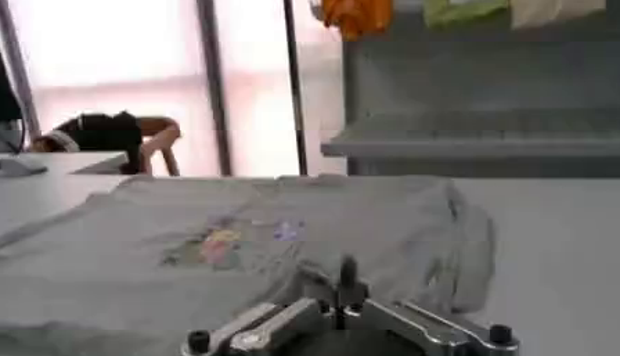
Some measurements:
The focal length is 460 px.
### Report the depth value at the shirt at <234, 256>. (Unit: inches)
18.4 inches

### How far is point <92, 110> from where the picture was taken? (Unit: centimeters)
237.2 centimeters

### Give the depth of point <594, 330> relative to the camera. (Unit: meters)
0.297 meters

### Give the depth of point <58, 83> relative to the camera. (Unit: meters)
2.400 meters

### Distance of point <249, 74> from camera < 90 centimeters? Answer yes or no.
no

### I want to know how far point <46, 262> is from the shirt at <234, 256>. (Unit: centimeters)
21.3 centimeters

